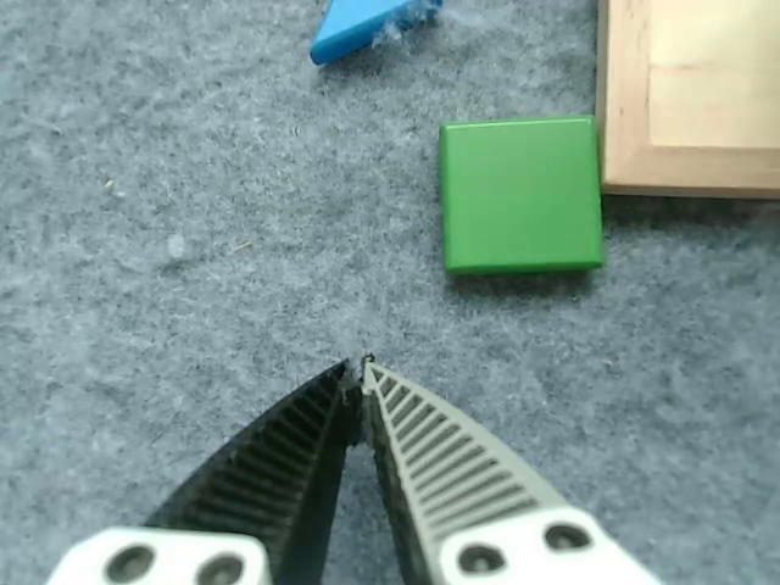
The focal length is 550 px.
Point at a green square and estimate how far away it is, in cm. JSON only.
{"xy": [521, 200], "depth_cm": 12.4}
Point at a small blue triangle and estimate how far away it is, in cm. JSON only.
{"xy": [350, 24], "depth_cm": 13.0}
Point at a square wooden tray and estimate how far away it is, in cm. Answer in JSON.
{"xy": [689, 67], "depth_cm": 13.0}
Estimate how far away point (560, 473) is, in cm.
12.9
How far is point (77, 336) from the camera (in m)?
0.14
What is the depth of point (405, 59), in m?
0.14
